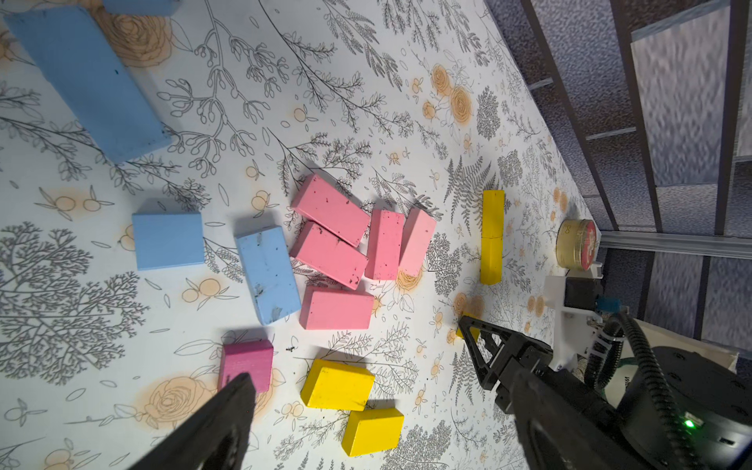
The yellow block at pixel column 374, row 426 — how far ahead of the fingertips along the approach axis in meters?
0.08 m forward.

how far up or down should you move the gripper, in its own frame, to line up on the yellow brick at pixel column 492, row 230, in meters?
It's 0.07 m down in the gripper's frame.

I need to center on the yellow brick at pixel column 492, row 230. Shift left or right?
That's right.

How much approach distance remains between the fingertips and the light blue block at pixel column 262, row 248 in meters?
Roughly 0.09 m.

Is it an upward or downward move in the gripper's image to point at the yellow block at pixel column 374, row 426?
Move down in the image.

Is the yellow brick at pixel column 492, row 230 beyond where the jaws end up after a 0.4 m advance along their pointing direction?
no

